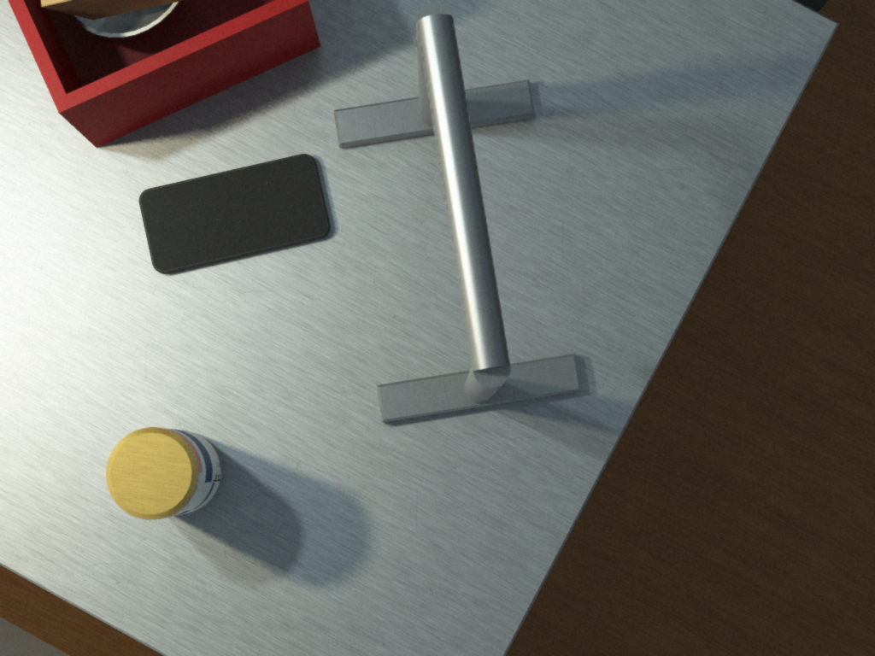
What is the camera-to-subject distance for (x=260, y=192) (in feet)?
3.847

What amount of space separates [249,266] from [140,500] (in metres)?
0.228

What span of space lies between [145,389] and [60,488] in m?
0.103

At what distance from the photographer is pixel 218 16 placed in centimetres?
119.1

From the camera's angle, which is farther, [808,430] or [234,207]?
[808,430]

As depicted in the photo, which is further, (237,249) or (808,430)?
(808,430)

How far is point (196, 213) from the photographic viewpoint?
1.171 metres

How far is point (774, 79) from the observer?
3.906ft

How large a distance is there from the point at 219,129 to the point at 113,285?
153 millimetres

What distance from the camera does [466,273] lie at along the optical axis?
35.61 inches

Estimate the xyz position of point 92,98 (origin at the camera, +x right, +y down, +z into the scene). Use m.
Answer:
(-0.252, -0.168, 1.067)

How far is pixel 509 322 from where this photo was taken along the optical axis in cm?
117.2

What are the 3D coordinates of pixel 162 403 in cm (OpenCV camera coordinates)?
(-21.9, 6.0, 116.5)

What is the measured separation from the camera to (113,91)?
1.073 m

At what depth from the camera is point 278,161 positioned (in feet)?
3.856

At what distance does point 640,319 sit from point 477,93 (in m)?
0.224

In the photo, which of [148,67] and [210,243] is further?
[210,243]
